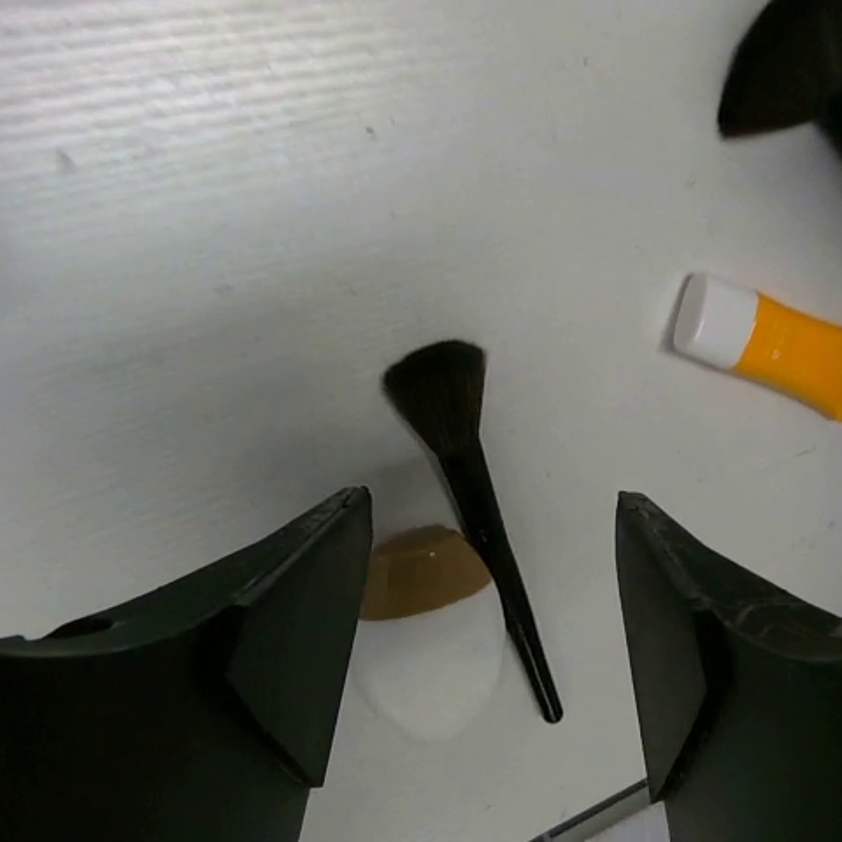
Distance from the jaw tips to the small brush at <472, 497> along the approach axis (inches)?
2.7 in
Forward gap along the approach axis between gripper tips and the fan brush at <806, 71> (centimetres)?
19.7 cm
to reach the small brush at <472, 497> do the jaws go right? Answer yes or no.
no
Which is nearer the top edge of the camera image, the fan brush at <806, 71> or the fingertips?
the fan brush at <806, 71>
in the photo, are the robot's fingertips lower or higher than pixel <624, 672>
higher
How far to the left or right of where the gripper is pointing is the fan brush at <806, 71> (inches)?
4.6 in right
